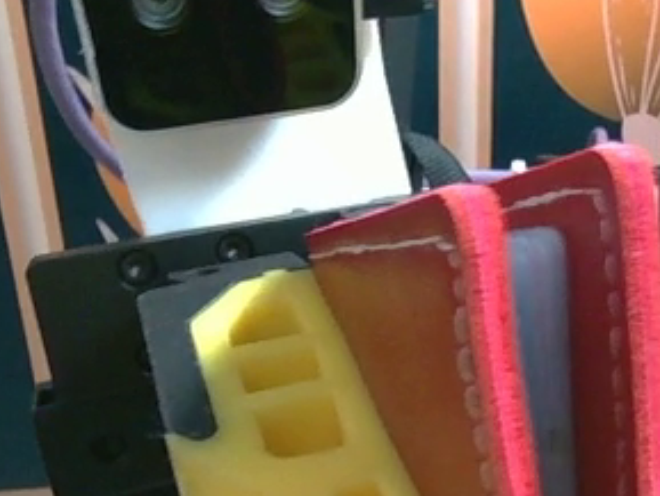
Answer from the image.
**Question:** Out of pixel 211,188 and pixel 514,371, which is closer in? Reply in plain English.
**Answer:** Should be pixel 514,371.

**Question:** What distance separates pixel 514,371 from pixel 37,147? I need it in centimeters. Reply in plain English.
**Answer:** It's about 72.3 centimeters.

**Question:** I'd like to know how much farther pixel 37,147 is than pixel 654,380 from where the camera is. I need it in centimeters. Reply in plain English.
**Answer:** Around 68.2 centimeters, I think.

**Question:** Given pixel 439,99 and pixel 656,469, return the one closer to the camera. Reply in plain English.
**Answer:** Pixel 656,469 sits closer.

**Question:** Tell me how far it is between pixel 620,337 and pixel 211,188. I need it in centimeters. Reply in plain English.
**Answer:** Around 10.8 centimeters.

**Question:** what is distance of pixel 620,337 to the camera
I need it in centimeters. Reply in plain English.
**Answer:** Depth: 6.7 centimeters.

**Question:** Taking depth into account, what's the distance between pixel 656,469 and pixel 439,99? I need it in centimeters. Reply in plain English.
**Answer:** That's roughly 69.3 centimeters.

